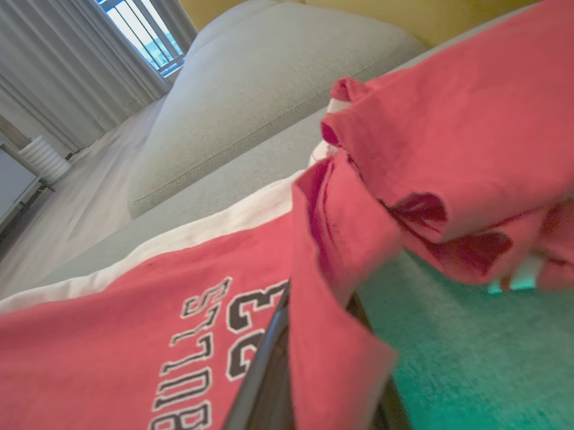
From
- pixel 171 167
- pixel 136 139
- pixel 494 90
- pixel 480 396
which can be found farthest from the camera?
pixel 136 139

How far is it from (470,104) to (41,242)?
2.303 meters

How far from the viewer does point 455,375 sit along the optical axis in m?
0.084

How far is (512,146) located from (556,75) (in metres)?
0.050

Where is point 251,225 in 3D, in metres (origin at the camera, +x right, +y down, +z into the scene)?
(-0.019, 0.006, 0.159)

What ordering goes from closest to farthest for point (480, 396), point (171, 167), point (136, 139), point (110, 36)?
point (480, 396)
point (171, 167)
point (136, 139)
point (110, 36)

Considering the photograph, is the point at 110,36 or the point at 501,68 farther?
the point at 110,36

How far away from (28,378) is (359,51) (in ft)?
1.622

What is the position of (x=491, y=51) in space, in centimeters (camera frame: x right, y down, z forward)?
(10.3, -8.4, 14.4)

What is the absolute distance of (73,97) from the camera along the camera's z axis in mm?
3242

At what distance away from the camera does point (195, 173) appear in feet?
1.536

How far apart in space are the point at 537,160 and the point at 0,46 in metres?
4.200

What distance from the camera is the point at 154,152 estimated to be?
531 millimetres

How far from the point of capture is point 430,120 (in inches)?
5.43

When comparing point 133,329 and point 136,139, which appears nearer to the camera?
point 133,329

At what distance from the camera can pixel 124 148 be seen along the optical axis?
2460 mm

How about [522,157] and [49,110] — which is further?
[49,110]

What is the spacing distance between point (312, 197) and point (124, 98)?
384.1 cm

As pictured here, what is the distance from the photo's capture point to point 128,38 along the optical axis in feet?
10.295

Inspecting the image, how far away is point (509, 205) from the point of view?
3.10 inches

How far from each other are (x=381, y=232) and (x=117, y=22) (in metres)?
3.907

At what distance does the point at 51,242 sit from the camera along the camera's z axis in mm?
1721

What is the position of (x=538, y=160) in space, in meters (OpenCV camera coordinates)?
(0.082, -0.018, 0.088)
